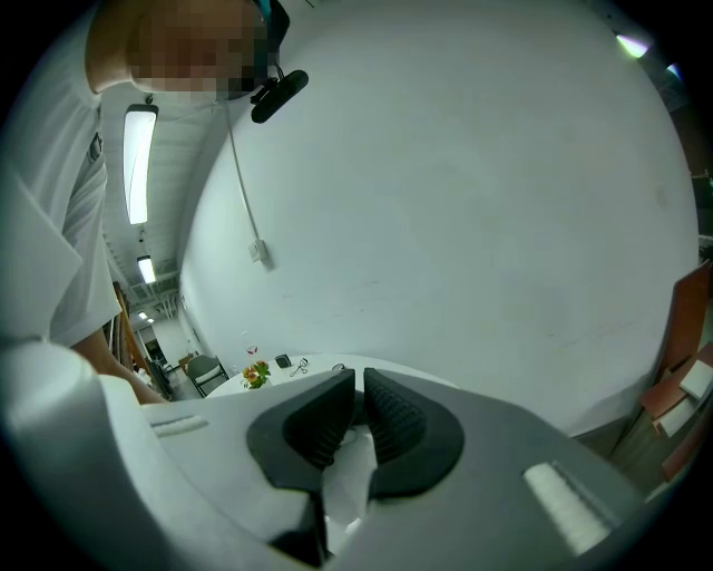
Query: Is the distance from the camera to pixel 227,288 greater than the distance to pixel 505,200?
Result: yes
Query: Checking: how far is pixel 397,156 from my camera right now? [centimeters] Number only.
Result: 41.0
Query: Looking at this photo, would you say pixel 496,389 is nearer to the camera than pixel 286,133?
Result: yes
